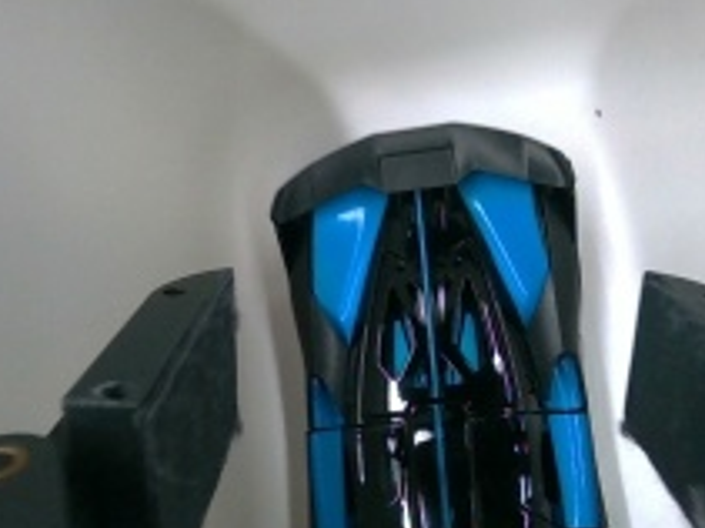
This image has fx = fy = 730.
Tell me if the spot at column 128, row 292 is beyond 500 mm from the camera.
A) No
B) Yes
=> A)
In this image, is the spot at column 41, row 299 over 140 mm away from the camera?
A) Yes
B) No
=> A)
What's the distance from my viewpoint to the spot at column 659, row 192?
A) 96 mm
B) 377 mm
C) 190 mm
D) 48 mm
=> C)
